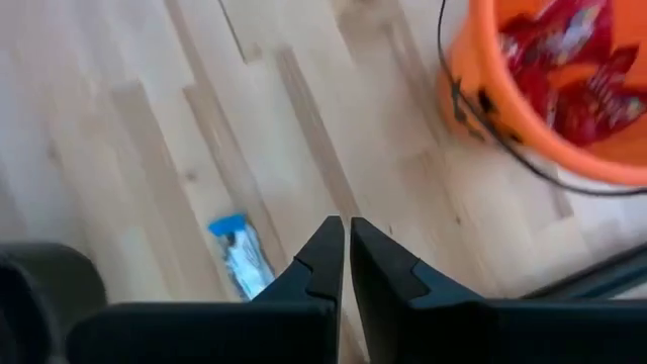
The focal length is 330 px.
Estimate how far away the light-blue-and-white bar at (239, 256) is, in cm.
26.1
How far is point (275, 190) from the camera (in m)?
0.280
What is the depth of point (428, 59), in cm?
28.7
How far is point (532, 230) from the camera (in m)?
0.286
